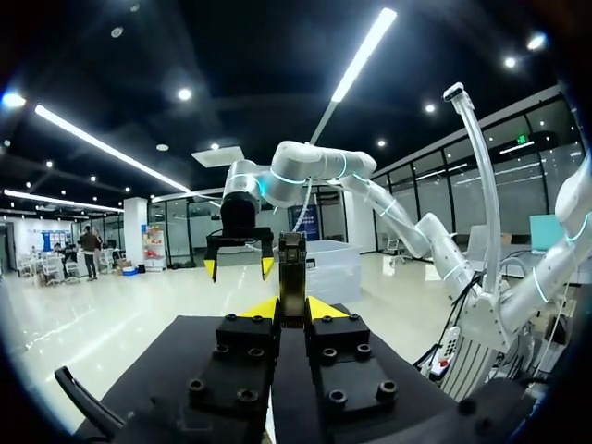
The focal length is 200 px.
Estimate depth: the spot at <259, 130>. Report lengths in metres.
2.927 m
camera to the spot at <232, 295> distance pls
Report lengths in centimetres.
302.8 cm
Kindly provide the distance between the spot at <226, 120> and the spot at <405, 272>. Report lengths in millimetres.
4255 mm
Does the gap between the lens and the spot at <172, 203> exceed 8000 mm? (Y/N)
N
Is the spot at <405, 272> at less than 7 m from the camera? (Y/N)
Y
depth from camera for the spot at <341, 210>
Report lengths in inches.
240.3 in
